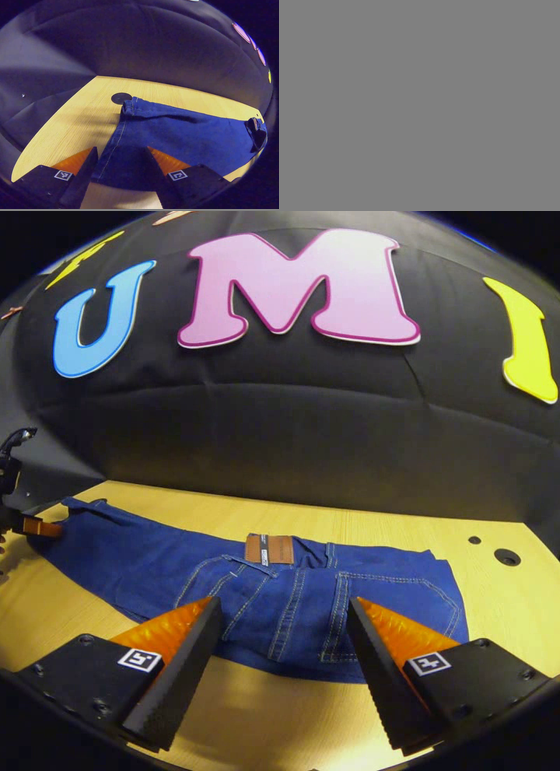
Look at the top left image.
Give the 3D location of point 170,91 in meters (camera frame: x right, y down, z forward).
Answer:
(0.103, -0.047, 0.322)

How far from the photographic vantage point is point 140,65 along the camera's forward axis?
0.974ft

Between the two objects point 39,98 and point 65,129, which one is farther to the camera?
point 39,98

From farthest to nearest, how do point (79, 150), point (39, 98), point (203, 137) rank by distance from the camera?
point (39, 98)
point (203, 137)
point (79, 150)

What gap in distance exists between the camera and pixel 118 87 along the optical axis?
30.0 centimetres

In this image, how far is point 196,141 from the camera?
17.0cm

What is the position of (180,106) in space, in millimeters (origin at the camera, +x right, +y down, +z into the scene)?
(116, 5, 270)

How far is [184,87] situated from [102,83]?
292 millimetres

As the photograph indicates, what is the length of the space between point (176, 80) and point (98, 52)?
274 mm

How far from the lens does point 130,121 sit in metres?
0.20

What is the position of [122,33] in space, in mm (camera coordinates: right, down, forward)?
(-31, -202, 197)

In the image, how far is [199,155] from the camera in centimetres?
14.4

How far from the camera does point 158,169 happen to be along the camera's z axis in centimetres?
8.3

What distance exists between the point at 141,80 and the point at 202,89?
240mm

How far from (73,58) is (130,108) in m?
0.27

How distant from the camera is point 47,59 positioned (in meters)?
0.20

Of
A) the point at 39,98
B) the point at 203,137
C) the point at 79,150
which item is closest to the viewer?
the point at 79,150

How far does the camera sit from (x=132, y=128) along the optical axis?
183mm

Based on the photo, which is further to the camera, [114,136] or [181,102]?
[181,102]

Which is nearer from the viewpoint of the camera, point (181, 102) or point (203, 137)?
point (203, 137)

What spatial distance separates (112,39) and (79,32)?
0.324 feet

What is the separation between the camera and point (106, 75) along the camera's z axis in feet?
1.15

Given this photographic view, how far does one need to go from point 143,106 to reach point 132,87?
0.11 metres
